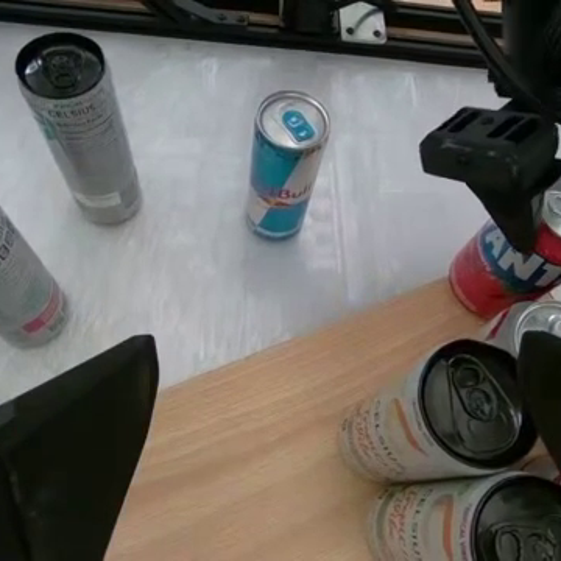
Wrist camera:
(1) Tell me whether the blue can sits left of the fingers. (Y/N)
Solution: Y
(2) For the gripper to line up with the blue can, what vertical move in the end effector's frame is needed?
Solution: Up: 0.004 meters
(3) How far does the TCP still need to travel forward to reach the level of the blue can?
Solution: ~0.261 meters
